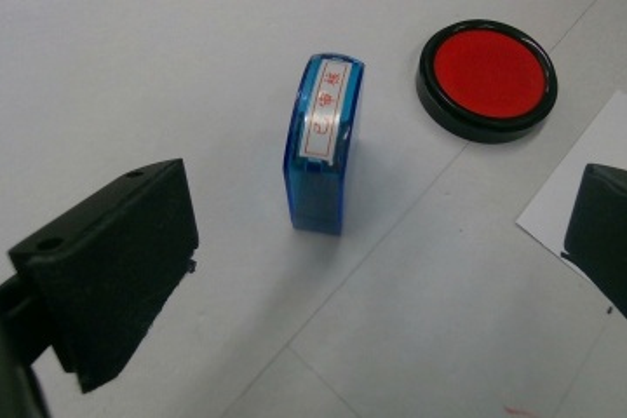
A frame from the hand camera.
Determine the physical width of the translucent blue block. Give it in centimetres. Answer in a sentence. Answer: The real-world width of the translucent blue block is close to 1.8cm.
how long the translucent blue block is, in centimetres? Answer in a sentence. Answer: The span of the translucent blue block along its longest direction is 6.8cm.
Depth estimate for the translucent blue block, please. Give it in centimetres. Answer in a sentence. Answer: Measured from the camera, the translucent blue block is 11.4cm away.
